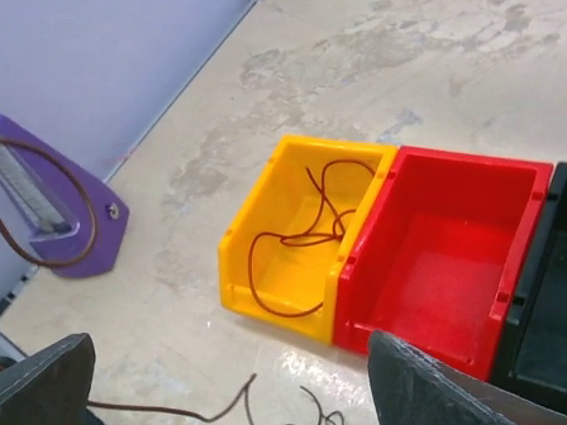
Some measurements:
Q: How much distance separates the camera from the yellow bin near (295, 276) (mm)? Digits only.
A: 503
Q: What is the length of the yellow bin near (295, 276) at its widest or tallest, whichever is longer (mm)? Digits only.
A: 180
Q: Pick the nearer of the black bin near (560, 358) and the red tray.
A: black bin
